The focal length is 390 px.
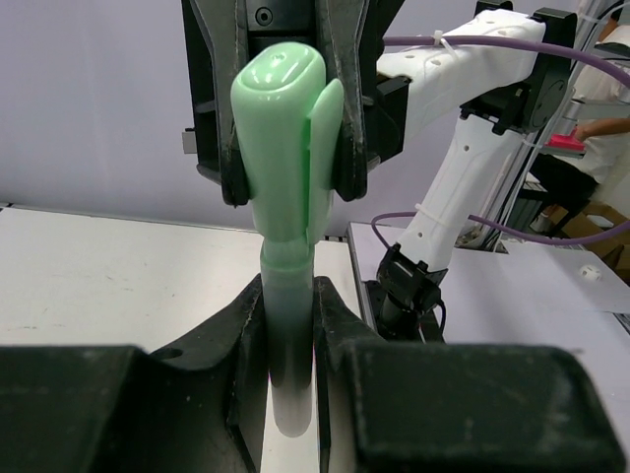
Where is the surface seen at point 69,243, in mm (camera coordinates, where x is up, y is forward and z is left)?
(-6, 664, 413)

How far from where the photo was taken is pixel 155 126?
2.306ft

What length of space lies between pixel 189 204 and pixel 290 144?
29.91 inches

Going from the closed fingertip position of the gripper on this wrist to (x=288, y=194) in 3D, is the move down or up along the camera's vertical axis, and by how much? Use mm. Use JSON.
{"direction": "up", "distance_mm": 27}

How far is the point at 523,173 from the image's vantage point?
74.3cm

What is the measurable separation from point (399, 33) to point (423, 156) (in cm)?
23.1

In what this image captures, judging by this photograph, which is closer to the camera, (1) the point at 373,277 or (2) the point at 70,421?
(2) the point at 70,421

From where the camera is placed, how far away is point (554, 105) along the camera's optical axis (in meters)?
0.41

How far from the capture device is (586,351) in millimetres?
637

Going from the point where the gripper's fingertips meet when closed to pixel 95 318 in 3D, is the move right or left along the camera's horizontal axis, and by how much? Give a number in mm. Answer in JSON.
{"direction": "left", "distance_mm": 294}

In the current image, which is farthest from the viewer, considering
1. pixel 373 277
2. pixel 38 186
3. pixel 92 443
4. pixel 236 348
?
pixel 38 186

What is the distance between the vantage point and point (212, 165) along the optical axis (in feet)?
0.48

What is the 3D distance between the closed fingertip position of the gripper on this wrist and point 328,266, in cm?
57.4

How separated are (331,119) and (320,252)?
674mm

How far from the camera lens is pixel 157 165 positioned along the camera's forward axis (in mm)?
744

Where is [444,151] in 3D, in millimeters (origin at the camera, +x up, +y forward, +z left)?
(175, 758, -269)

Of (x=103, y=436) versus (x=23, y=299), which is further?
(x=23, y=299)

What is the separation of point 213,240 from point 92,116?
30.9cm

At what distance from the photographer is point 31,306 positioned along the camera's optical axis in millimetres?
542

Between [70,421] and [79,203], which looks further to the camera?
[79,203]

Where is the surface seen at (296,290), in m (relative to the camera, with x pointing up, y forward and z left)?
(-0.013, 0.103, 0.003)

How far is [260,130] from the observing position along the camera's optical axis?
0.242 feet

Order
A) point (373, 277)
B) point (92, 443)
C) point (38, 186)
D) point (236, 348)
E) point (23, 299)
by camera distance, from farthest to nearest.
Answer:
point (38, 186)
point (373, 277)
point (23, 299)
point (236, 348)
point (92, 443)

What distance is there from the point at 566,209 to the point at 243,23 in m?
1.95

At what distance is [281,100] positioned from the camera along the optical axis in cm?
7.1

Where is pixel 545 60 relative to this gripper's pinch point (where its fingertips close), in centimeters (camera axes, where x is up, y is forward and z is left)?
(18.5, 20.9, -22.9)

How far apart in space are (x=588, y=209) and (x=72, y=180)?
2.39 metres
